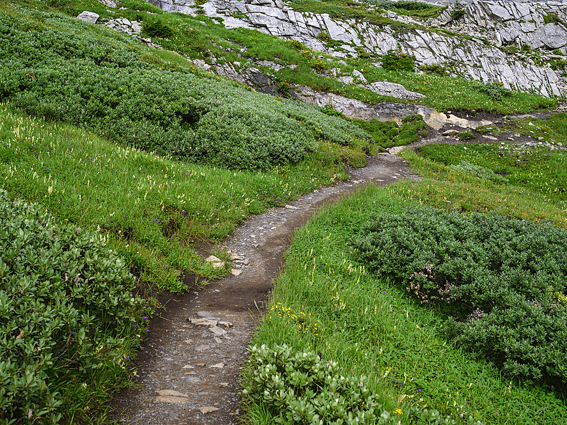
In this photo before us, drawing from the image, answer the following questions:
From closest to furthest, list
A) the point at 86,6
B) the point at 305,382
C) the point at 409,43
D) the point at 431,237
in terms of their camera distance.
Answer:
the point at 305,382 → the point at 431,237 → the point at 86,6 → the point at 409,43

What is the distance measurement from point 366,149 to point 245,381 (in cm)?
1914

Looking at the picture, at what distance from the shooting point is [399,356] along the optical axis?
4.76 metres

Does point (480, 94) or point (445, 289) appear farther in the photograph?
point (480, 94)

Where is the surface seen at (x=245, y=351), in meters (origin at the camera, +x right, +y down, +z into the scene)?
(-0.53, 1.94, 4.56)

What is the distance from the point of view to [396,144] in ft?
79.0

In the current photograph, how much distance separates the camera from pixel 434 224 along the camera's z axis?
328 inches

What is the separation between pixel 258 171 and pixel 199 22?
30.1 metres

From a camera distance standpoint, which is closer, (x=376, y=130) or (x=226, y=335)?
(x=226, y=335)

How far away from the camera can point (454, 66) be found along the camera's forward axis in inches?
1745

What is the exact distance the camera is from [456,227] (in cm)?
860

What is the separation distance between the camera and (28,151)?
773 cm

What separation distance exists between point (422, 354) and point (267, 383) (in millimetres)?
2663

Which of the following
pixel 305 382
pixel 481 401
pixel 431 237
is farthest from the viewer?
pixel 431 237

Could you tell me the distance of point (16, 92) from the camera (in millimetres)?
11648

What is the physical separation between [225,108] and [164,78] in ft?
10.9

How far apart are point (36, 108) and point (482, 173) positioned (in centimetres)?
2144

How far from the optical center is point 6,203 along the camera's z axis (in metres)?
4.53

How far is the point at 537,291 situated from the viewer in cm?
597

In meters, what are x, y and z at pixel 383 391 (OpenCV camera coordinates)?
(1.18, 2.10, 3.80)

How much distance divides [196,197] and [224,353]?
510 cm

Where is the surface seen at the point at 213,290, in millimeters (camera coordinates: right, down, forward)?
(-1329, 1490, 6225)
